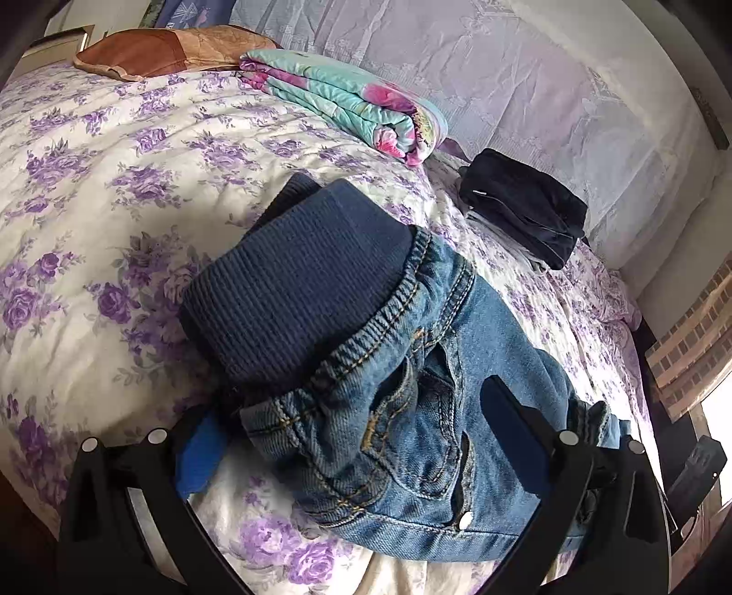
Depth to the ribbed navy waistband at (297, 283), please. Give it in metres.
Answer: 0.073
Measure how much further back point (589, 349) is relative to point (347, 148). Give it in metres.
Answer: 0.083
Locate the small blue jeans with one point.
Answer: (393, 366)
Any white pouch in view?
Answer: No.
